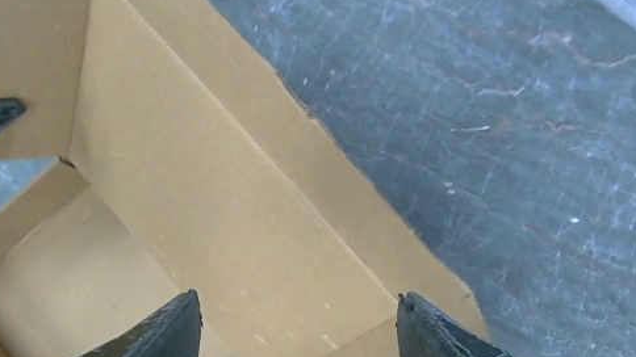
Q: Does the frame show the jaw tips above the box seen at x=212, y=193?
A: No
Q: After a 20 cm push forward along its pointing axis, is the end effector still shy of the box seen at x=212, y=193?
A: No
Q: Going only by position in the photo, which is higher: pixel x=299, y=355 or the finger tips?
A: The finger tips
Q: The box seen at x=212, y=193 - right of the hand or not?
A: No
